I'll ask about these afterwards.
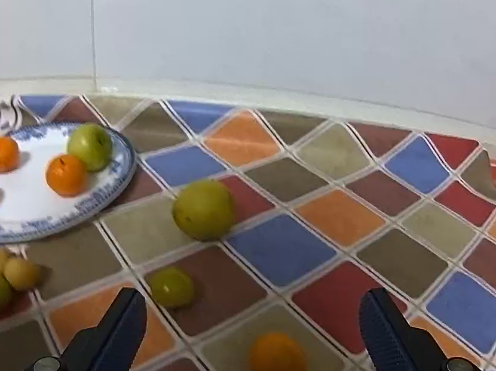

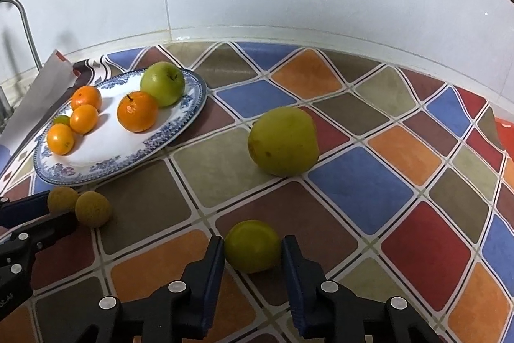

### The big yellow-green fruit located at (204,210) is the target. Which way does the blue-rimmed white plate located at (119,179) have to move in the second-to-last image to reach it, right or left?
right

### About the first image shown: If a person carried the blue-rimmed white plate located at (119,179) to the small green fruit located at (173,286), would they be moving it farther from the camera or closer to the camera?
closer

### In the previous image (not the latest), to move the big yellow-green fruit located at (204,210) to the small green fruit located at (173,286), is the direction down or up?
down

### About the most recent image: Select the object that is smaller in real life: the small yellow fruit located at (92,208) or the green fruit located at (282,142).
small yellow fruit

